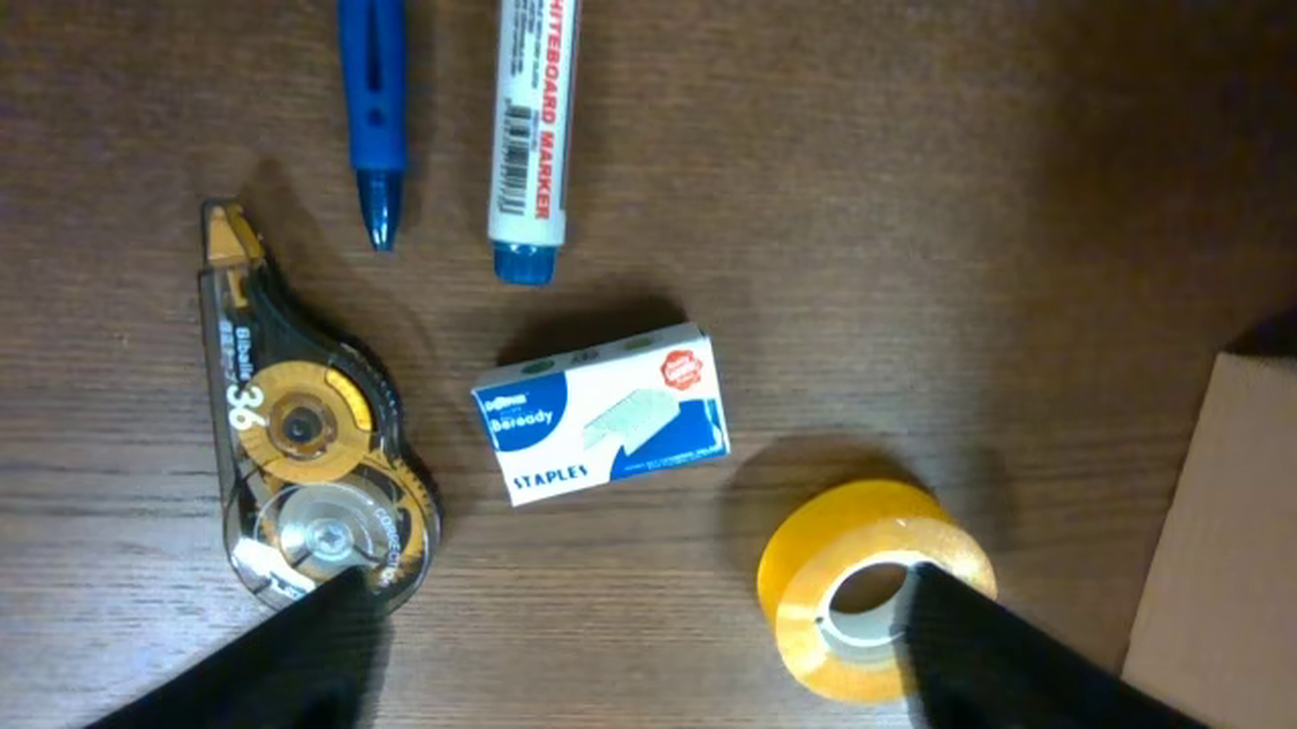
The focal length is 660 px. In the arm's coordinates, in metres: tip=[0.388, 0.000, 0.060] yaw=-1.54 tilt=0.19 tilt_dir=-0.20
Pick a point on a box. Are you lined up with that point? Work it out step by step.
Box: pixel (600, 414)
Where the gripper would land: (634, 451)
Gap right in the image ≈ -0.007 m
Gap up in the image ≈ 0.009 m
Image right, in the arm's axes = (cos(yaw), sin(yaw)) = (cos(-1.54), sin(-1.54)) = (0.031, -1.000)
Image up, in the arm's axes = (-sin(yaw), cos(yaw)) = (1.000, 0.031)
Move = gap right · image right + gap up · image up = -0.007 · (0.031, -1.000) + 0.009 · (1.000, 0.031) = (0.009, 0.007) m
New position = tip + move = (0.388, 0.000) + (0.009, 0.007) = (0.397, 0.007) m
Length of the move = √(0.009² + 0.007²) = 0.011 m
Lined up (within 0.02 m)? 0.011 < 0.02, so yes
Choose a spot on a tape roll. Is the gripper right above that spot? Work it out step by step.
Tape roll: pixel (872, 525)
Where the gripper would land: (634, 451)
Gap right in the image ≈ 0.056 m
Gap up in the image ≈ -0.020 m
Image right, in the arm's axes = (cos(yaw), sin(yaw)) = (cos(-1.54), sin(-1.54)) = (0.031, -1.000)
Image up, in the arm's axes = (-sin(yaw), cos(yaw)) = (1.000, 0.031)
Move = gap right · image right + gap up · image up = 0.056 · (0.031, -1.000) + (-0.020) · (1.000, 0.031) = (-0.018, -0.057) m
New position = tip + move = (0.388, 0.000) + (-0.018, -0.057) = (0.370, -0.057) m
Length of the move = √((-0.018)² + (-0.057)²) = 0.060 m
Lined up (within 0.02 m)? 0.060 ≥ 0.02, so no
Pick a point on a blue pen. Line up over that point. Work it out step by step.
Blue pen: pixel (371, 144)
Where the gripper would land: (634, 451)
Gap right in the image ≈ -0.053 m
Gap up in the image ≈ 0.066 m
Image right, in the arm's axes = (cos(yaw), sin(yaw)) = (cos(-1.54), sin(-1.54)) = (0.031, -1.000)
Image up, in the arm's axes = (-sin(yaw), cos(yaw)) = (1.000, 0.031)
Move = gap right · image right + gap up · image up = -0.053 · (0.031, -1.000) + 0.066 · (1.000, 0.031) = (0.064, 0.055) m
New position = tip + move = (0.388, 0.000) + (0.064, 0.055) = (0.452, 0.055) m
Length of the move = √(0.064² + 0.055²) = 0.084 m
Lined up before moving (within 0.02 m)? 0.084 ≥ 0.02, so no
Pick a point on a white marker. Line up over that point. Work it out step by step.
White marker: pixel (533, 140)
Where the gripper would land: (634, 451)
Gap right in the image ≈ -0.020 m
Gap up in the image ≈ 0.066 m
Image right, in the arm's axes = (cos(yaw), sin(yaw)) = (cos(-1.54), sin(-1.54)) = (0.031, -1.000)
Image up, in the arm's axes = (-sin(yaw), cos(yaw)) = (1.000, 0.031)
Move = gap right · image right + gap up · image up = -0.020 · (0.031, -1.000) + 0.066 · (1.000, 0.031) = (0.065, 0.022) m
New position = tip + move = (0.388, 0.000) + (0.065, 0.022) = (0.453, 0.022) m
Length of the move = √(0.065² + 0.022²) = 0.069 m
Lined up before moving (within 0.02 m)? 0.069 ≥ 0.02, so no
